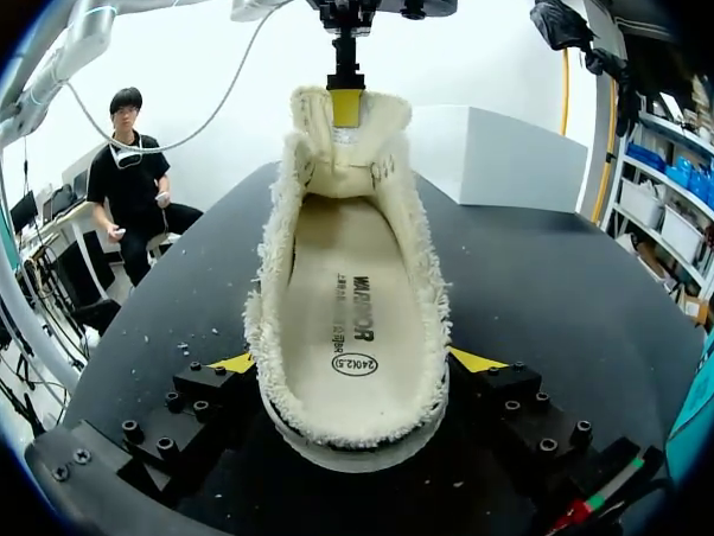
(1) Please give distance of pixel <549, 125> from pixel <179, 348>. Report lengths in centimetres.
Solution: Straight line: 217.1 centimetres.
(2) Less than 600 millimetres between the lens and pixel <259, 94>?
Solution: No.
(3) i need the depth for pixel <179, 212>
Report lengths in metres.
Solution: 1.106 metres from the camera.
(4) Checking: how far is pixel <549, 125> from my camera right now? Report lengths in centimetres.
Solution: Looks like 120.1 centimetres.
